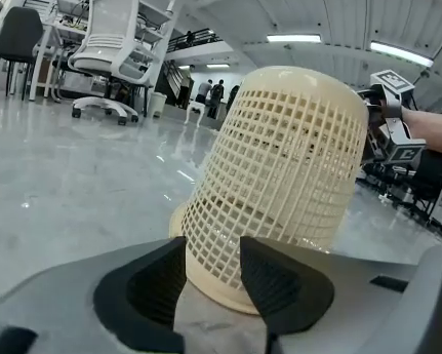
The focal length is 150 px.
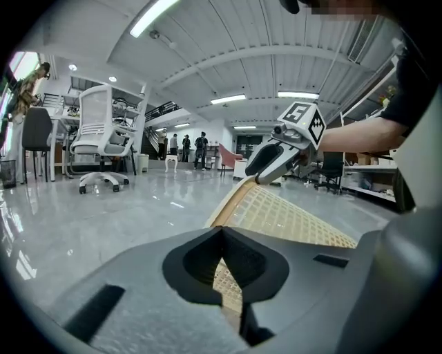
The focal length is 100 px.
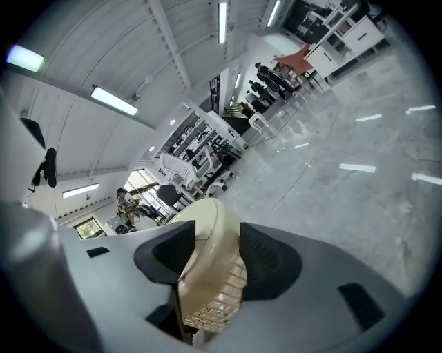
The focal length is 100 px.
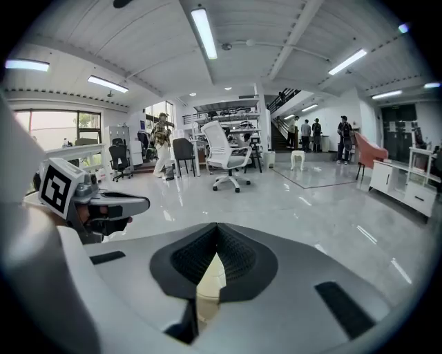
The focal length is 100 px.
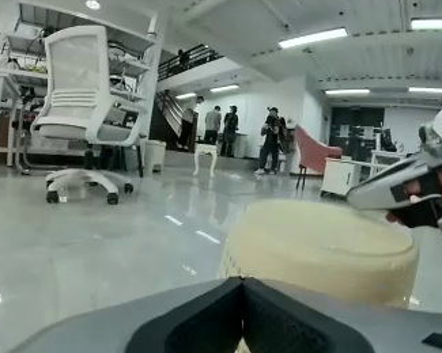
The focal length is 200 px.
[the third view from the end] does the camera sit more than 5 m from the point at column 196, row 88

Nope

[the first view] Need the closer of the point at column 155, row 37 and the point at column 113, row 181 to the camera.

Measured from the camera, the closer of the point at column 155, row 37 and the point at column 113, row 181 is the point at column 113, row 181.

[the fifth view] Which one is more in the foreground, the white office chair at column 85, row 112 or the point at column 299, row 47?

The white office chair at column 85, row 112 and the point at column 299, row 47 differ in depth, and the closer of them is the white office chair at column 85, row 112.

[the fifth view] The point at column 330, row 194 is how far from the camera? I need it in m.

In camera coordinates, the point at column 330, row 194 has a depth of 2.08 m.

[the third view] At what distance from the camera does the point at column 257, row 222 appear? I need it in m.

The point at column 257, row 222 appears at a camera distance of 0.45 m.

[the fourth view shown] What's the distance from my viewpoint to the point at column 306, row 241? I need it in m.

The point at column 306, row 241 is at a depth of 0.45 m.

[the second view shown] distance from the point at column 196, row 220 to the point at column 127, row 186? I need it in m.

The Euclidean distance from the point at column 196, row 220 to the point at column 127, row 186 measures 0.92 m.

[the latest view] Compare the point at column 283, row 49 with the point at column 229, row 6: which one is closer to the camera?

Depth-wise, of the point at column 283, row 49 and the point at column 229, row 6, the nearer is the point at column 229, row 6.

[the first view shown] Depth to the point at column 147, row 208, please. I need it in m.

In camera coordinates, the point at column 147, row 208 has a depth of 0.26 m.

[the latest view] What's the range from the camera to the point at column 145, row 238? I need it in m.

In camera coordinates, the point at column 145, row 238 has a depth of 0.67 m.

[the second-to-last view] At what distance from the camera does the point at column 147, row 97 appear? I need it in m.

The camera sees the point at column 147, row 97 at a depth of 3.05 m.

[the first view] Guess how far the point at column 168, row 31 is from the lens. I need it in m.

The point at column 168, row 31 sits 2.14 m from the camera.

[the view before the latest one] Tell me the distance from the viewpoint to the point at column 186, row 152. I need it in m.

In camera coordinates, the point at column 186, row 152 has a depth of 2.02 m.

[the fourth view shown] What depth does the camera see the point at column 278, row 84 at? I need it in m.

The point at column 278, row 84 appears at a camera distance of 2.57 m.

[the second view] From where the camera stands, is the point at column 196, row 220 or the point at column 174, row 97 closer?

Depth-wise, of the point at column 196, row 220 and the point at column 174, row 97, the nearer is the point at column 196, row 220.

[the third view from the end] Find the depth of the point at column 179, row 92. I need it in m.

The point at column 179, row 92 appears at a camera distance of 2.70 m.

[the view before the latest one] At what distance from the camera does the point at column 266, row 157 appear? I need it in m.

The distance from the camera to the point at column 266, row 157 is 2.40 m.

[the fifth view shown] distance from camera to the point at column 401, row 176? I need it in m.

The scene depth at the point at column 401, row 176 is 0.16 m.

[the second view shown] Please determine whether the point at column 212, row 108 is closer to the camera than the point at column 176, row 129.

Yep

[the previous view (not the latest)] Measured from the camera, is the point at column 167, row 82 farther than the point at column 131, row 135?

Nope

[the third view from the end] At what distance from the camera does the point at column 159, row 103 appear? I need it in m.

The point at column 159, row 103 lies at roughly 2.48 m from the camera.

